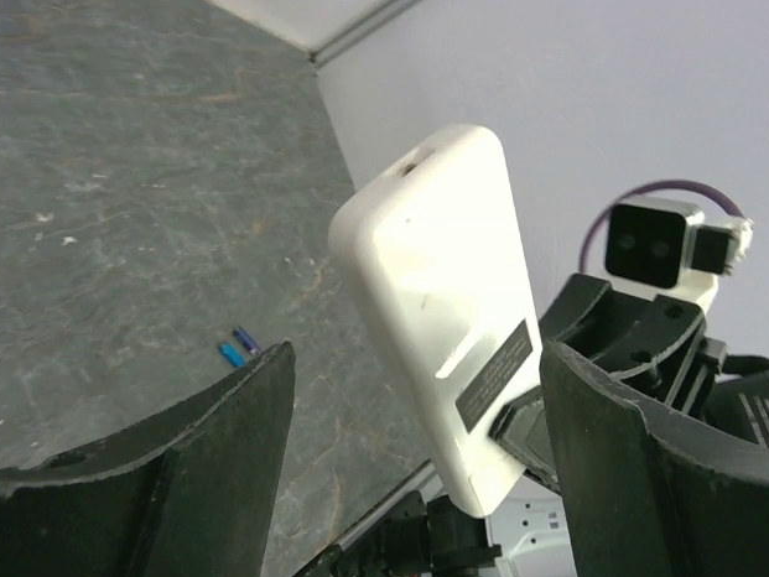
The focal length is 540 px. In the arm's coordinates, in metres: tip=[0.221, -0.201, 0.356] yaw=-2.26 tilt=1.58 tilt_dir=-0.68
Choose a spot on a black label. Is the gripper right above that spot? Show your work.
Black label: pixel (495, 375)
Where the gripper would land: (417, 356)
Offset right in the picture ~ 0.025 m
Offset up in the picture ~ 0.003 m
Picture right, in the arm's axes = (cos(yaw), sin(yaw)) = (cos(-2.26), sin(-2.26)) = (-0.636, -0.772)
Picture up, in the arm's axes = (-sin(yaw), cos(yaw)) = (0.772, -0.636)
Move = offset right * picture right + offset up * picture up = 0.025 * (-0.636, -0.772) + 0.003 * (0.772, -0.636) = (-0.014, -0.021) m
New position = tip + move = (0.221, -0.201) + (-0.014, -0.021) = (0.207, -0.222) m
Length of the move = sqrt((-0.014)**2 + (-0.021)**2) = 0.025 m
Lined up (within 0.02 m)? 0.025 >= 0.02, so no
